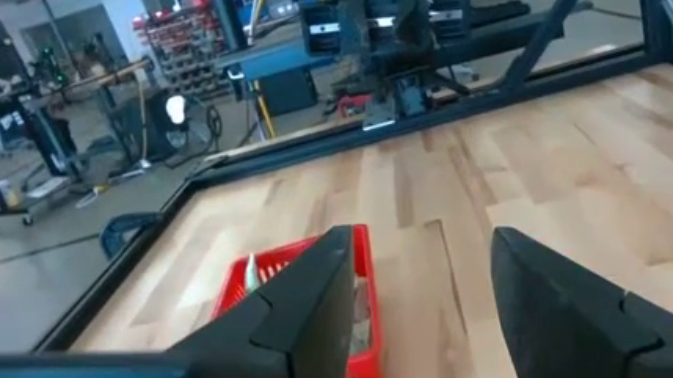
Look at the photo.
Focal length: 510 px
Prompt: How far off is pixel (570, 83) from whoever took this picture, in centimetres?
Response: 66 cm

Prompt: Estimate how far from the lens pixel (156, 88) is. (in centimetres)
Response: 392 cm

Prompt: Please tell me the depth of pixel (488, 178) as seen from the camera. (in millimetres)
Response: 527 mm

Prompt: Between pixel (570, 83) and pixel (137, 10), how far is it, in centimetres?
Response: 412 cm

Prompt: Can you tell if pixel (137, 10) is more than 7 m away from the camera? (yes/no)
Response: No

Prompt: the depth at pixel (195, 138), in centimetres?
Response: 377 cm

